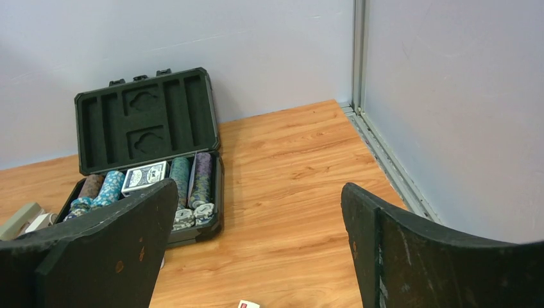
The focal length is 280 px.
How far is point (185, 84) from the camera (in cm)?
66.8
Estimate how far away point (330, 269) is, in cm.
42.5
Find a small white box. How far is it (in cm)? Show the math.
Position in the image: (144, 176)
Endpoints: (123, 185), (167, 164)
Span in the image = √((167 − 123)² + (185 − 164)²) = 49 px
True span ≈ 10.0 cm
Depth = focal length × true span / span in the image = 280 × 10.0 / 49 = 57.1 cm
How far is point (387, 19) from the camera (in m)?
0.56
